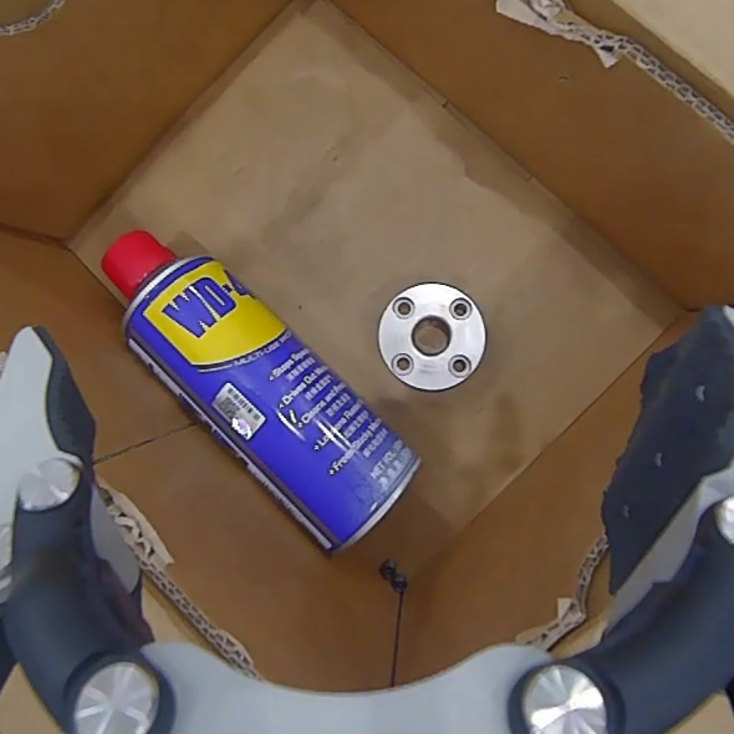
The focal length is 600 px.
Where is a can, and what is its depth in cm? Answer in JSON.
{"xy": [269, 398], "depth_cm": 28.1}
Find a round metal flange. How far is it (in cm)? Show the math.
Position in the image: (429, 330)
Opposite edges: (378, 336), (485, 336)
Span in the image = 485 - 378 = 107 px
Real span ~ 5.6 cm
Depth = focal length * real span / span in the image = 600 * 5.6 / 107 = 31.4 cm
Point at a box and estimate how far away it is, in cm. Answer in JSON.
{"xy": [612, 1], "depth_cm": 17.9}
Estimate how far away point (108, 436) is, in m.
0.23
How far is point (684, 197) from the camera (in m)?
0.23
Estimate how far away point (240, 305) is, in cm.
29.6
